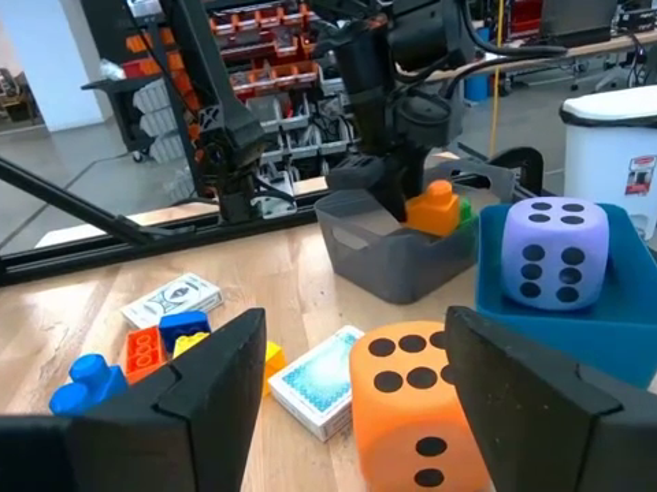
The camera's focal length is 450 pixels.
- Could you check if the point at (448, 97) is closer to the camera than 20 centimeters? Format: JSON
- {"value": false}
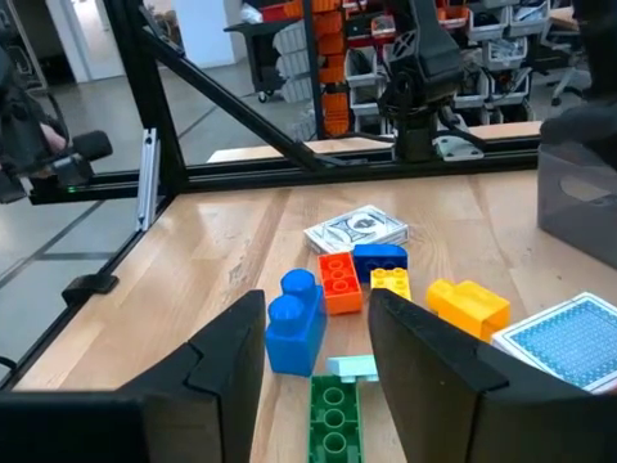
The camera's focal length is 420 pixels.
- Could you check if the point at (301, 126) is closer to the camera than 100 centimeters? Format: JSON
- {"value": false}
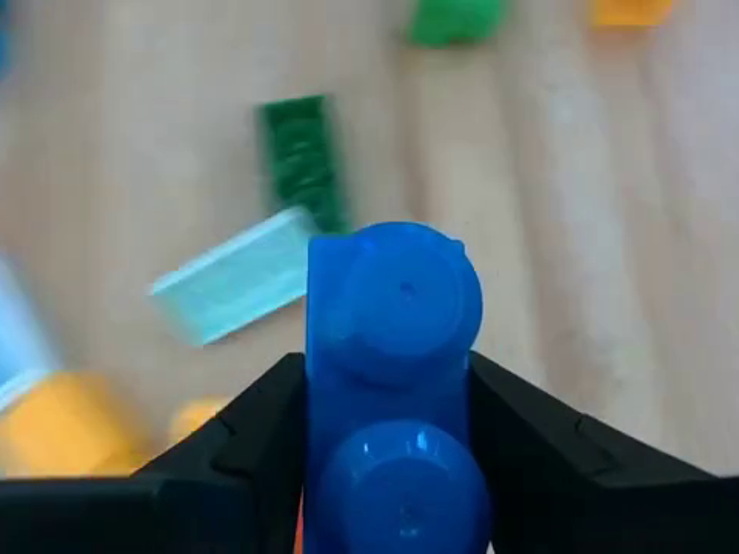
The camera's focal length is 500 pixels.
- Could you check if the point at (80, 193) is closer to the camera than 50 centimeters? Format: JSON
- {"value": true}
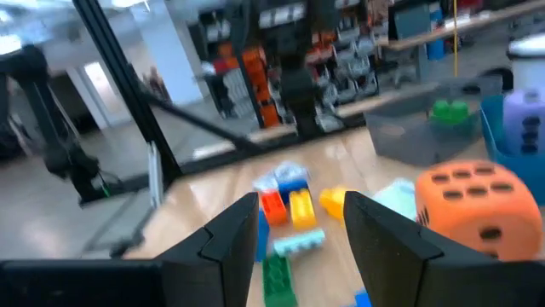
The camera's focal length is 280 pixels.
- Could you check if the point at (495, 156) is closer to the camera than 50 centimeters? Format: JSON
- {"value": true}
